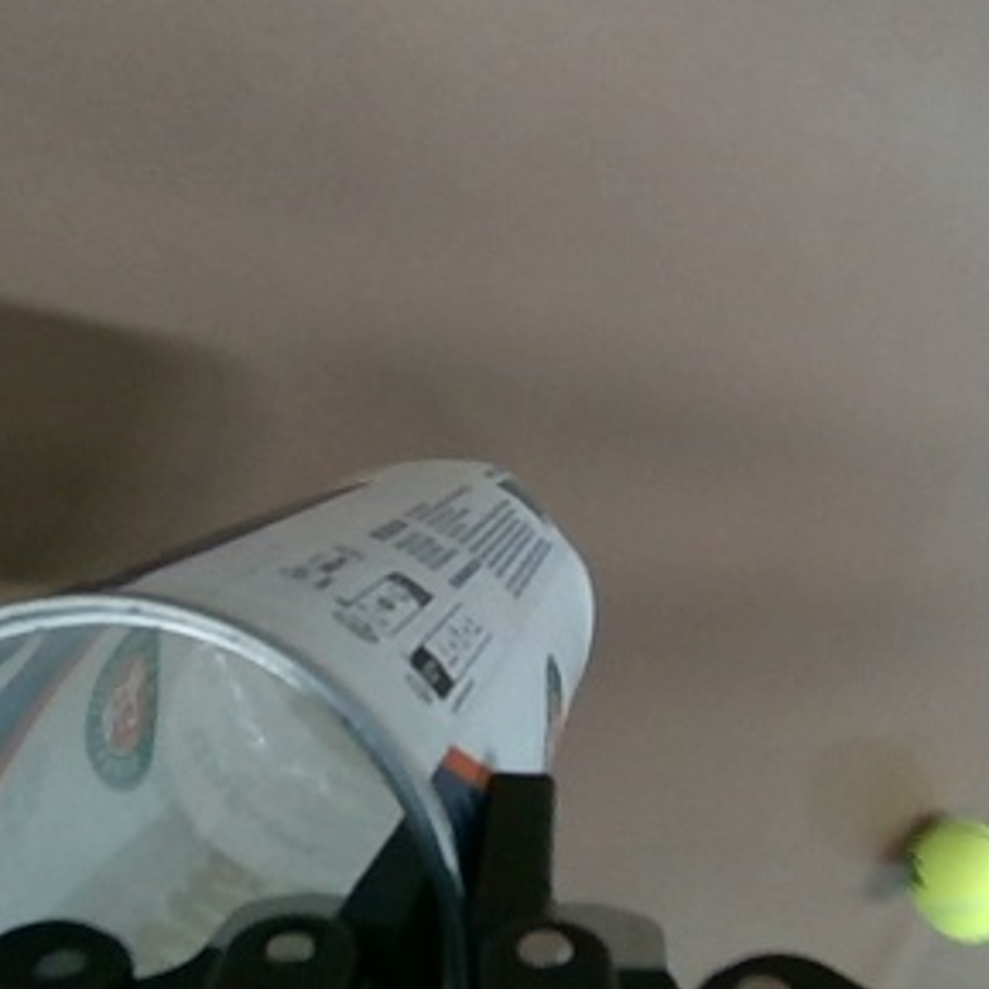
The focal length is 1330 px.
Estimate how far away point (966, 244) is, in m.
0.56
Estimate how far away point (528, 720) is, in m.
0.19
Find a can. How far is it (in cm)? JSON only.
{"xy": [162, 747], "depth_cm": 22.0}
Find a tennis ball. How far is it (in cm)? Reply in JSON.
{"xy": [970, 881], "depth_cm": 76.5}
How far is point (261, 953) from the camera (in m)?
0.12
